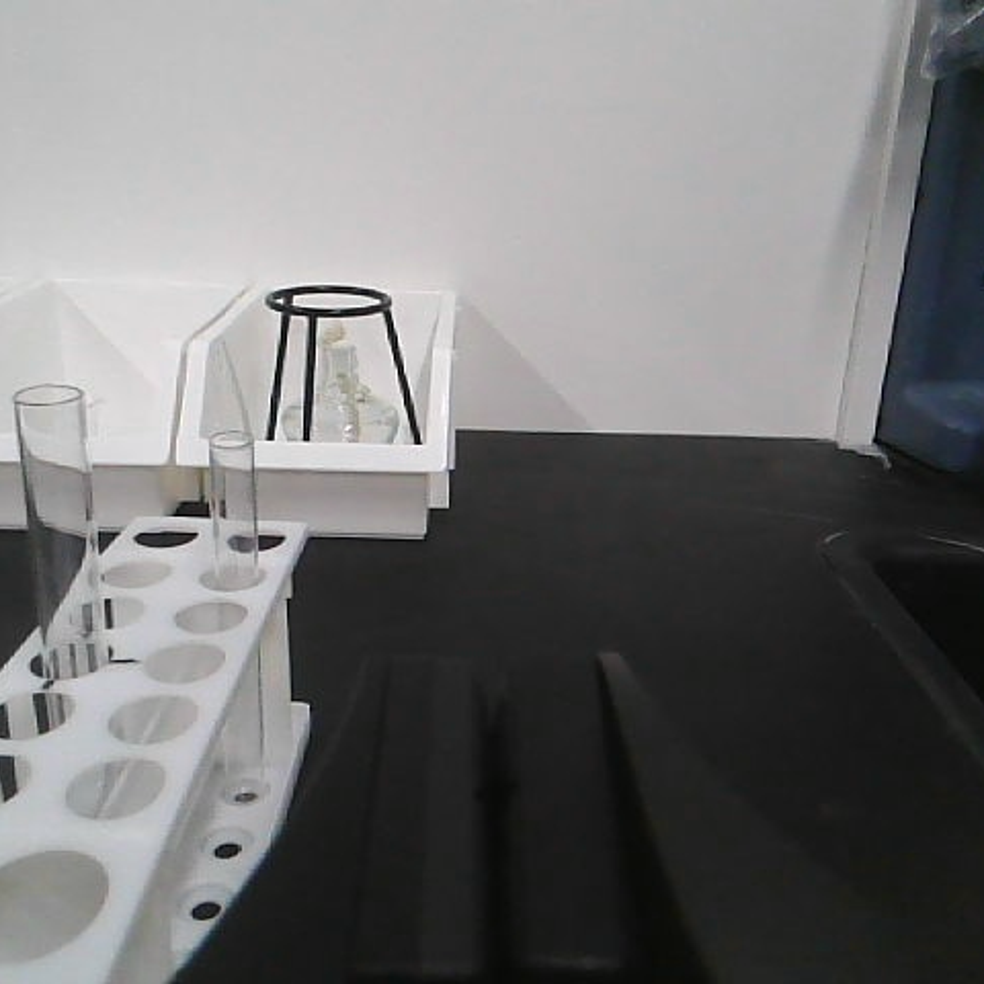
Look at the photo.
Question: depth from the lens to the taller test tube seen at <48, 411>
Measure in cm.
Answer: 27.3 centimeters

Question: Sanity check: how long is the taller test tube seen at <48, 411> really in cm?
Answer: 8.6 centimeters

